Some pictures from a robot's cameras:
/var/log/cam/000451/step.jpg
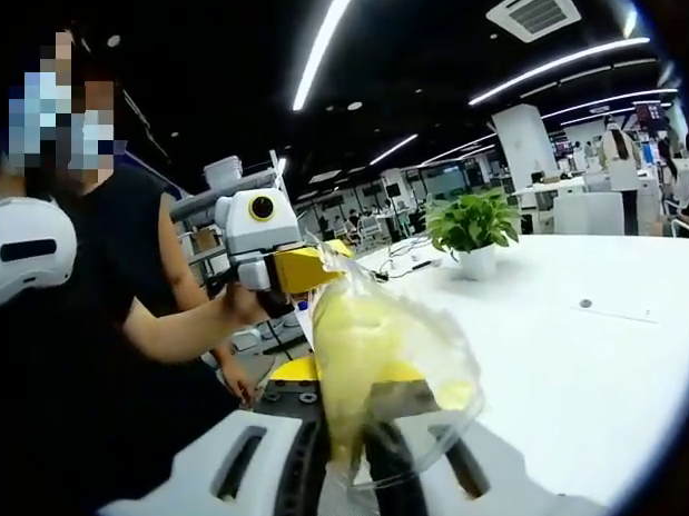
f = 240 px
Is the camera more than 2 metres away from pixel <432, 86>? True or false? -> True.
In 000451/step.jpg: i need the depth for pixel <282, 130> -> 3.08 metres.
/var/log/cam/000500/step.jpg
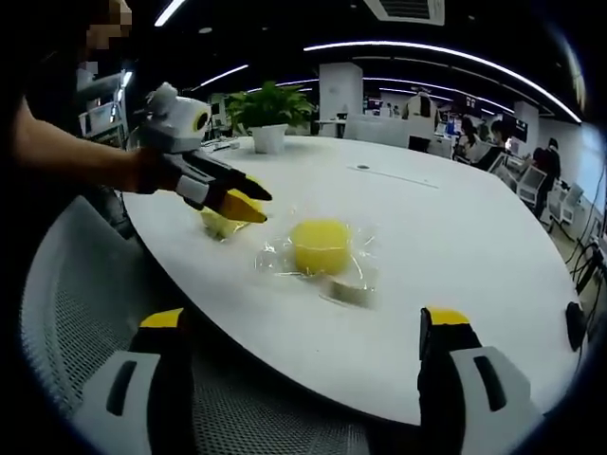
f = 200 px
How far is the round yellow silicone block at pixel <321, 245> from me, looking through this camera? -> Approximately 0.23 metres.
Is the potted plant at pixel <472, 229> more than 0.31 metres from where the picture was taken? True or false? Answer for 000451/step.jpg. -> True.
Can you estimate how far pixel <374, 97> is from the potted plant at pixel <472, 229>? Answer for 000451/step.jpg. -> ~3.07 metres
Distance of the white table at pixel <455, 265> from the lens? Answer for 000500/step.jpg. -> Estimated at 0.23 metres.
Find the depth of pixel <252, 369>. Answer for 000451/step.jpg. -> The depth is 1.40 metres.
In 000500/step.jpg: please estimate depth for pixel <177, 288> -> 0.22 metres from the camera.
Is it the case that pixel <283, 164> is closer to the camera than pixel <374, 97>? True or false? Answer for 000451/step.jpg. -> False.
